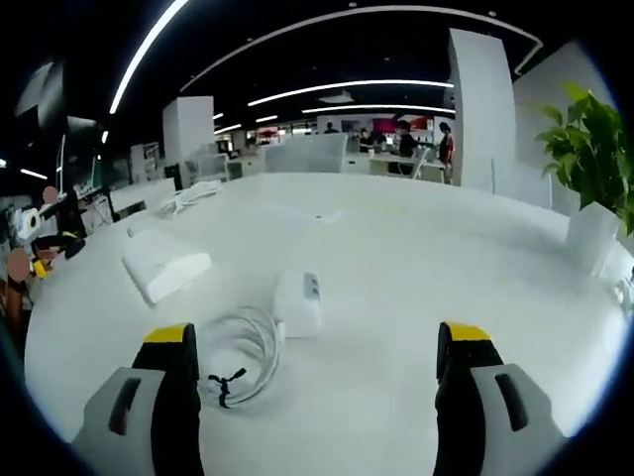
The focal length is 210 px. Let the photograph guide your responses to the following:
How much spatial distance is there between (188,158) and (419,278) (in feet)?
15.94

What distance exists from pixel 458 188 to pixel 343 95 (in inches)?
195.26

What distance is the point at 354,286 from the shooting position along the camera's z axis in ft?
0.66

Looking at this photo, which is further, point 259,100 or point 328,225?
point 259,100

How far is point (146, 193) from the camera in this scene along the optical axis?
1536 millimetres

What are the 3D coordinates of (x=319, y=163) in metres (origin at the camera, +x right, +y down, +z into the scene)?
(0.012, -0.407, 1.106)

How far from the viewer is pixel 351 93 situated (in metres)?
4.23

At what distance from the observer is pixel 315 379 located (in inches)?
4.43

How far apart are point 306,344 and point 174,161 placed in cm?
517.8

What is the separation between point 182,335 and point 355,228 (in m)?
0.29

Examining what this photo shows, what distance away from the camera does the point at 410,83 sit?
3150 millimetres

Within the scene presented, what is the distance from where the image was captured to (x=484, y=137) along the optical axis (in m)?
1.71

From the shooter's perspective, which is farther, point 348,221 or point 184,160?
point 184,160

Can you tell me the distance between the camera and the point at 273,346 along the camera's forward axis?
0.11m

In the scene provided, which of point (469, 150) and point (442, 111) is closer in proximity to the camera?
point (469, 150)

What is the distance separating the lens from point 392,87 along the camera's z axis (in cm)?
360.9

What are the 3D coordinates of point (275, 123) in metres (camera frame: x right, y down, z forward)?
(-1.093, -2.992, 4.872)

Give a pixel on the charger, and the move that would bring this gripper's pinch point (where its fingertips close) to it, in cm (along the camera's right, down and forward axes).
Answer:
(299, 300), offset (-2.3, -1.3, 0.5)
